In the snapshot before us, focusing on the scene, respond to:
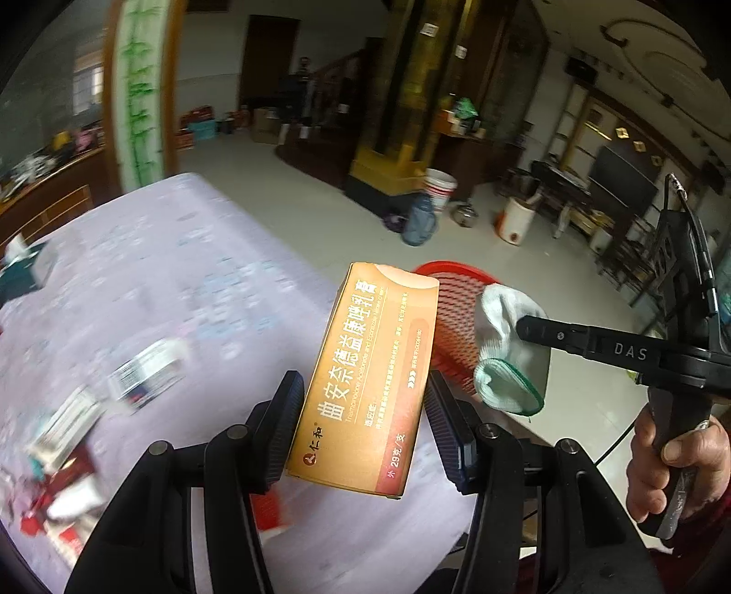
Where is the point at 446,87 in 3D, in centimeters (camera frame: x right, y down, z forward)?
(61.0, -160.7, 155.7)

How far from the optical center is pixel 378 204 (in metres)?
2.101

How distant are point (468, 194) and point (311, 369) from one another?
297.1 centimetres

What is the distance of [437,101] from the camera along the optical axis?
5.278ft

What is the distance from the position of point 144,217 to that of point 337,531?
2.029 ft

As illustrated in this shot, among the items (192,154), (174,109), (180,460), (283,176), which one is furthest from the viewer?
(192,154)

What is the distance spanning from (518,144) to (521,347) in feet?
16.926

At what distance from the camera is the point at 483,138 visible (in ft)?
7.506

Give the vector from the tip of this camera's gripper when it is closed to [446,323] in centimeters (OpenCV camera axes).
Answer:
(15.0, 0.1, 36.5)

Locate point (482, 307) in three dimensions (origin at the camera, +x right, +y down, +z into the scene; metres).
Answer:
(0.087, 0.003, 0.195)

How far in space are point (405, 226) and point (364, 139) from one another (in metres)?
0.762

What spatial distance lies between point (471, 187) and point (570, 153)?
2.825 m

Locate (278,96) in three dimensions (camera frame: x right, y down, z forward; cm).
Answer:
(-95.3, -230.4, 239.1)

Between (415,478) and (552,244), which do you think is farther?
(552,244)

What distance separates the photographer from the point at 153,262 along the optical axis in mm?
350

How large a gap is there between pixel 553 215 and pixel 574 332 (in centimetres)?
449.6

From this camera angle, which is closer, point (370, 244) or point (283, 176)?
point (370, 244)

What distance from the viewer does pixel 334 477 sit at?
0.276 ft

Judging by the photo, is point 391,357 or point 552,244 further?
point 552,244

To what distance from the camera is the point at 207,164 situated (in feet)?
8.039

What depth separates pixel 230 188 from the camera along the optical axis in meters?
2.096

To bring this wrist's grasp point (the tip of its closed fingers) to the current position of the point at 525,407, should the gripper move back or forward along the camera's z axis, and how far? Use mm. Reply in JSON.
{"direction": "forward", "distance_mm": 36}

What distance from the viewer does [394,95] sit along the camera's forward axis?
5.087ft

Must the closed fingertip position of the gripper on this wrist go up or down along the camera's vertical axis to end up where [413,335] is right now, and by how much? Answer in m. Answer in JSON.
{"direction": "up", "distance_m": 0.021}

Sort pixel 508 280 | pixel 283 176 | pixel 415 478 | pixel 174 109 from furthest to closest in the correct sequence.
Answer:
pixel 283 176, pixel 508 280, pixel 174 109, pixel 415 478

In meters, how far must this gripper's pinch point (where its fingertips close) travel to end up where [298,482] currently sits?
0.154

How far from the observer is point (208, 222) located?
1.453 ft
